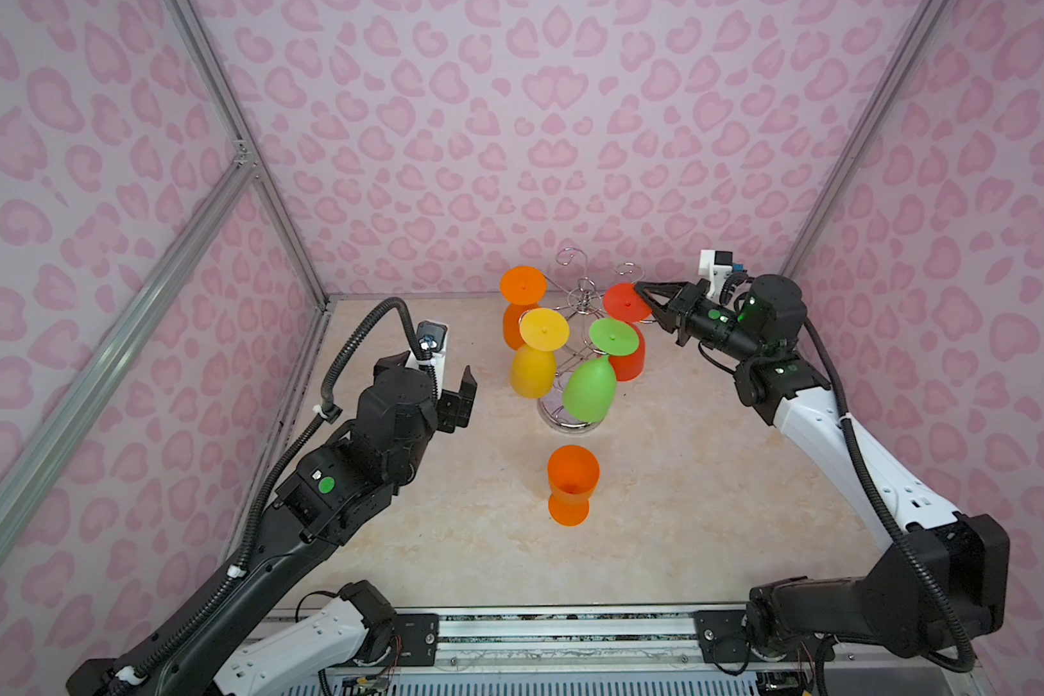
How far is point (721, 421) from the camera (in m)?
1.002
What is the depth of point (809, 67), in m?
0.855
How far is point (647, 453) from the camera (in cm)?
95.8
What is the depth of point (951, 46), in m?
0.762
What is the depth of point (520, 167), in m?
0.999
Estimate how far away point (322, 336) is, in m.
1.177
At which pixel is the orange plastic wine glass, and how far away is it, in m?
(573, 476), 0.757 m
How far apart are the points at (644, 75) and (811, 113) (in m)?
0.336
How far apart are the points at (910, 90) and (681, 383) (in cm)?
66.6
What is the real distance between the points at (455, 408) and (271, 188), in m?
0.716
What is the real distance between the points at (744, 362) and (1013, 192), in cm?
48.7
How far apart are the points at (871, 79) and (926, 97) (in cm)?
9.5
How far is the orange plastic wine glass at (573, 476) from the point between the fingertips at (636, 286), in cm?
31.2
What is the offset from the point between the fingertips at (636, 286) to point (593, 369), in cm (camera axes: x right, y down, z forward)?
-6.5, 12.8, 0.9
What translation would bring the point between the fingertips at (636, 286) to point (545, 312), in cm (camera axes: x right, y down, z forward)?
-14.1, 4.1, -0.6
